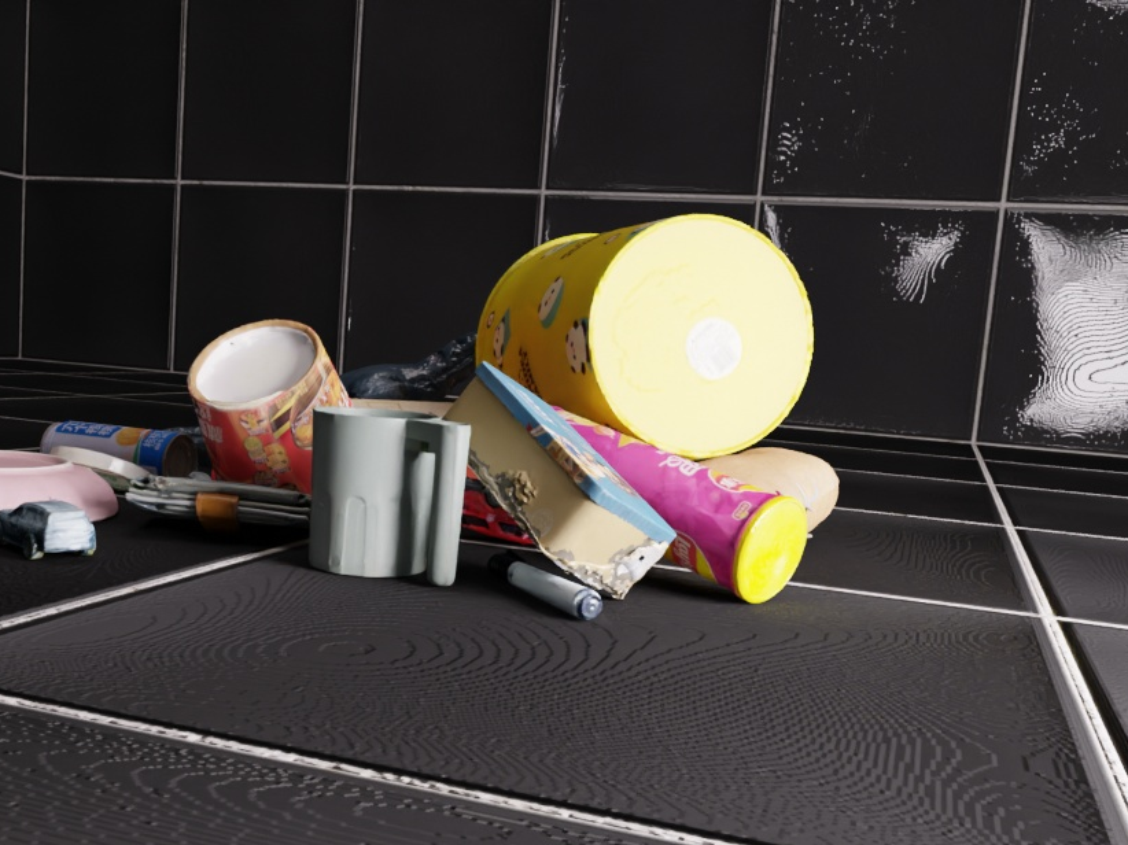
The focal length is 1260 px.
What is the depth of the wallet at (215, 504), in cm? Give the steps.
Opposite edges: (121, 495), (309, 520)
Real size ~ 13.9 cm
Size in the image = sqrt((309 - 121)**2 + (520 - 495)**2) = 190 px
Distance from the camera = focal length * real size / size in the image = 1260 * 13.9 / 190 = 92.2 cm
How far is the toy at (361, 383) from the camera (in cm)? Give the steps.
Opposite edges: (195, 448), (469, 363)
Real size ~ 28.3 cm
Size in the image = sqrt((469 - 195)**2 + (448 - 363)**2) = 287 px
Distance from the camera = focal length * real size / size in the image = 1260 * 28.3 / 287 = 124.2 cm
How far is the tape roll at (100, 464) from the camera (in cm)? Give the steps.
Opposite edges: (49, 448), (145, 484)
Real size ~ 8.5 cm
Size in the image = sqrt((145 - 49)**2 + (484 - 448)**2) = 103 px
Distance from the camera = focal length * real size / size in the image = 1260 * 8.5 / 103 = 104.0 cm
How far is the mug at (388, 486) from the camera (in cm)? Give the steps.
Opposite edges: (388, 409), (388, 577)
Real size ~ 10.9 cm
Size in the image = 577 - 409 = 168 px
Distance from the camera = focal length * real size / size in the image = 1260 * 10.9 / 168 = 81.8 cm
